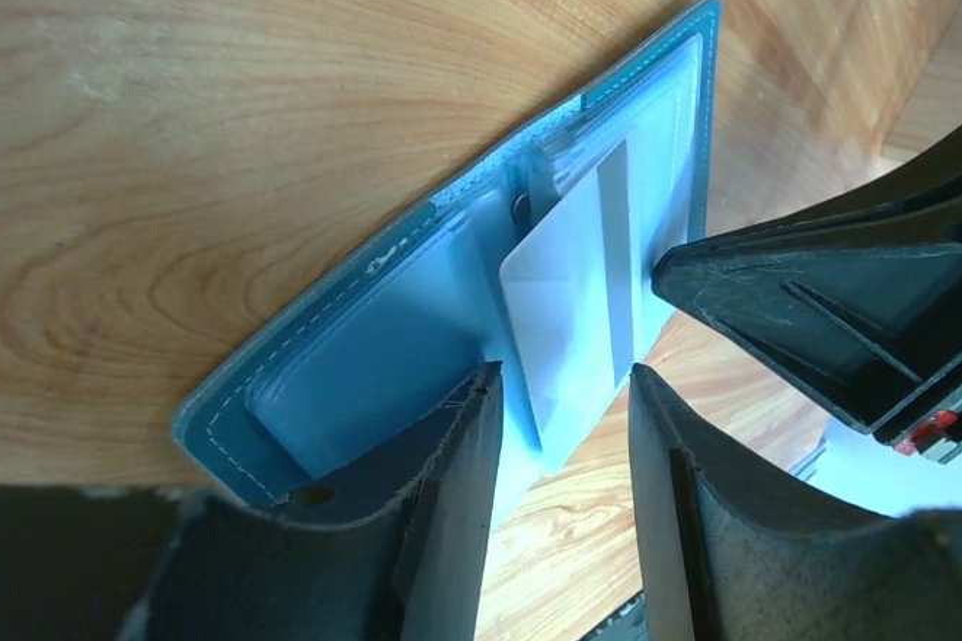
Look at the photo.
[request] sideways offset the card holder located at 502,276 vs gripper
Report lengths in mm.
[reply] left by 12 mm
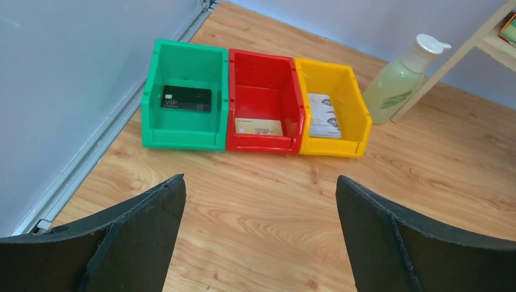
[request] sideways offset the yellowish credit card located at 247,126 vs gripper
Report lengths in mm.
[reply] left by 26 mm
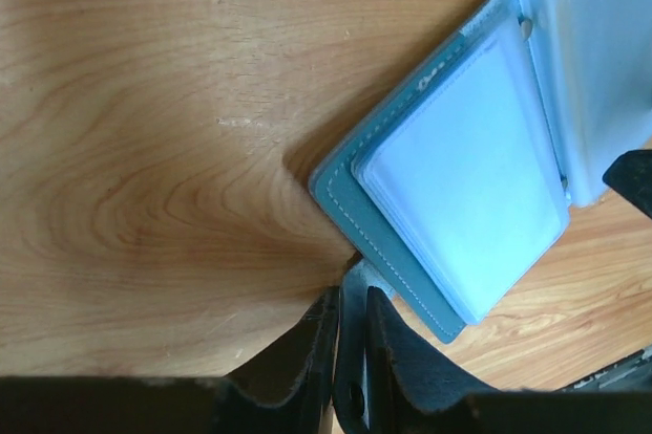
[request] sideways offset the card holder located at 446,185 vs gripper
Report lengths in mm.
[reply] right by 29 mm
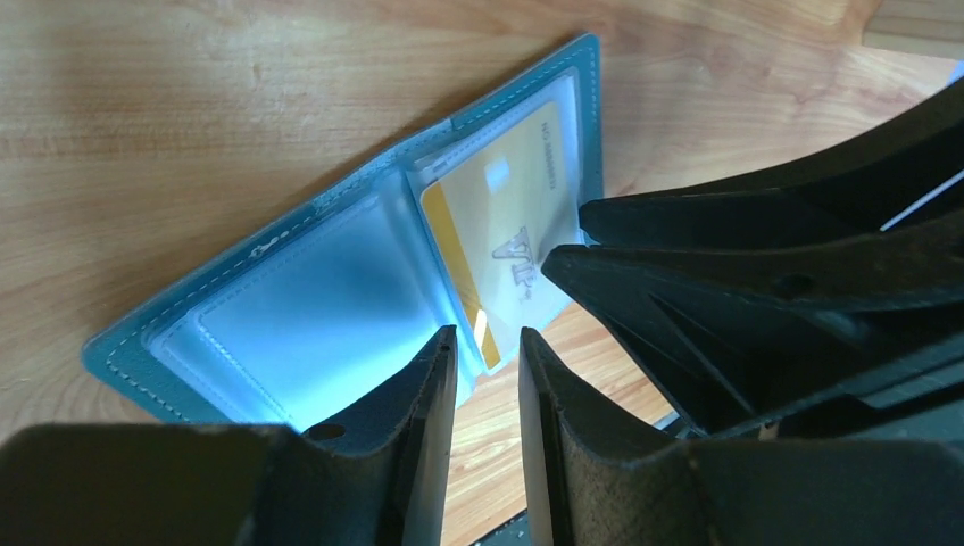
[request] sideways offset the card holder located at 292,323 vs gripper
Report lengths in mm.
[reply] left by 52 mm
